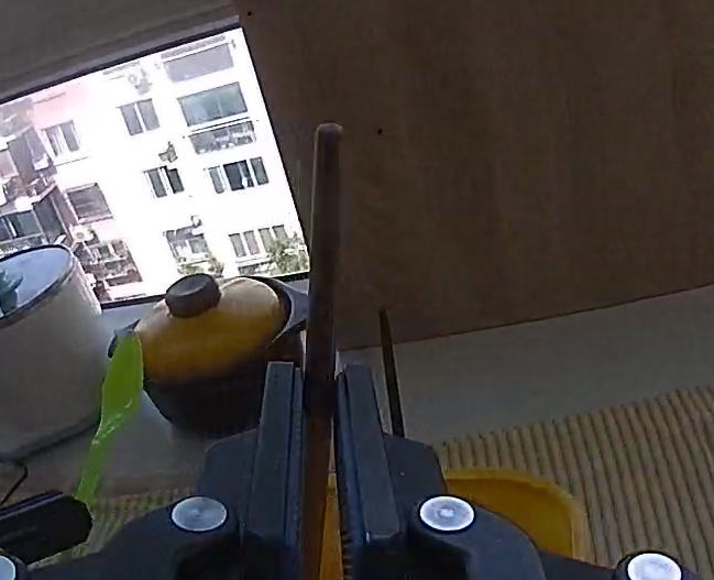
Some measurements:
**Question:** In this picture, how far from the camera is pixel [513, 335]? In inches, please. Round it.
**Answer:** 24 in

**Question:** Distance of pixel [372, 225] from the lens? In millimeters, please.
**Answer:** 594 mm

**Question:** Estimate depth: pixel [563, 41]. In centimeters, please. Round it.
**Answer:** 50 cm

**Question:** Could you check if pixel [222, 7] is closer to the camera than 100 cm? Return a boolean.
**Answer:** true

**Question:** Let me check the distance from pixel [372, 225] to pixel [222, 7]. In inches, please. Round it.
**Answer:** 9 in

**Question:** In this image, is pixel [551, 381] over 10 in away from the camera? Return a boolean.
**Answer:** true

